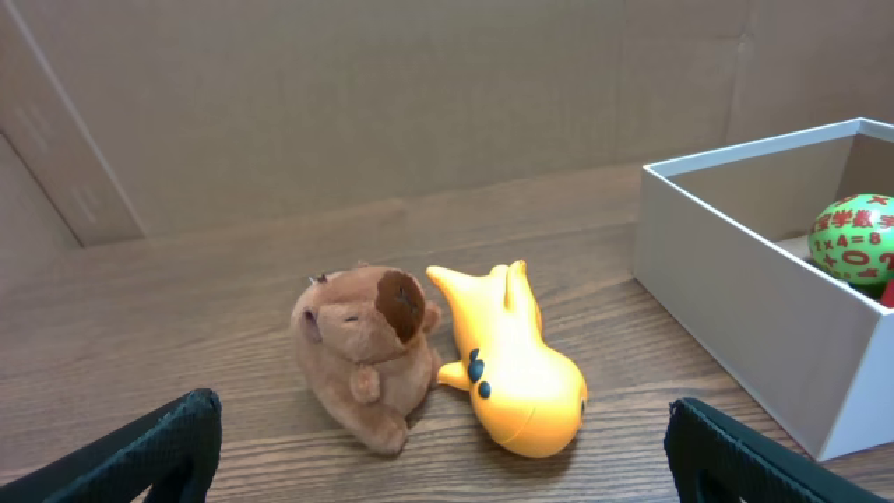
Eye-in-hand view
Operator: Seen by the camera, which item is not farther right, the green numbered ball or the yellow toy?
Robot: The yellow toy.
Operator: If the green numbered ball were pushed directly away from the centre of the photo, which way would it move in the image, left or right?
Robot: Right.
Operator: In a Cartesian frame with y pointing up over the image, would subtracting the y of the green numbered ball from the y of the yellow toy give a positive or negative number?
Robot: Negative.
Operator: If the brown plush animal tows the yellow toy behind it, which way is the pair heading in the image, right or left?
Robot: Left.
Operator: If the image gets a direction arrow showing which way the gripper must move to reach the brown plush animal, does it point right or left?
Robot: Left.
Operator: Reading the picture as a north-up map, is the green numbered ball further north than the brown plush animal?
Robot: Yes.
